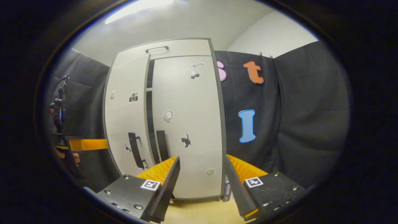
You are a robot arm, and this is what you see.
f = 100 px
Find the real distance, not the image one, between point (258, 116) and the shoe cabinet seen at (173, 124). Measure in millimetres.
743
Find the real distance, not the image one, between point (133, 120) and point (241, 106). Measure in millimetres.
762
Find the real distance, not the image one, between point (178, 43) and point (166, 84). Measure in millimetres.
271
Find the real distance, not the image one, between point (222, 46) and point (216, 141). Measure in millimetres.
2213
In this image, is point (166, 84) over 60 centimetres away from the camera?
no
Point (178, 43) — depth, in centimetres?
39.1
